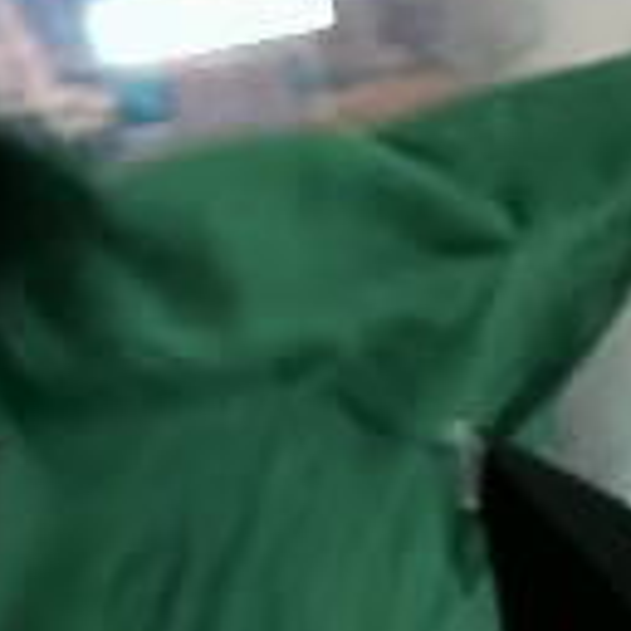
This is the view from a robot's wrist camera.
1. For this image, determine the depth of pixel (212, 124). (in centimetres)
52.7
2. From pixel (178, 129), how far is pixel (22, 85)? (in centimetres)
8.7
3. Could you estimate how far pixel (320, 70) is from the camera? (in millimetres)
600
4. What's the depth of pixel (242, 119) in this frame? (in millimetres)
544
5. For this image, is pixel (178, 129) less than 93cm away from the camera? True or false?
True.
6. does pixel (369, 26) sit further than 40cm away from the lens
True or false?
True.
